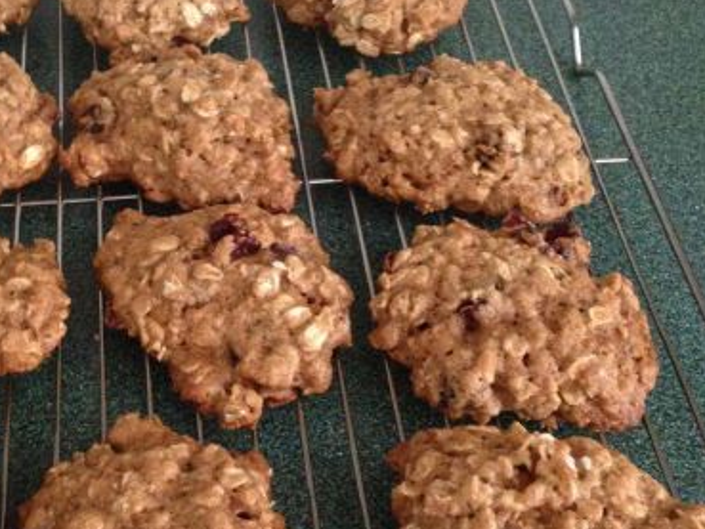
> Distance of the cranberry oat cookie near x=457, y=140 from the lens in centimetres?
~45.5 cm
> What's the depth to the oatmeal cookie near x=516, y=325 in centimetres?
~42.0 cm
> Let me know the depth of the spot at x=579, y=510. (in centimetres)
~38.3 cm
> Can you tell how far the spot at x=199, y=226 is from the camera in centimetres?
~43.7 cm
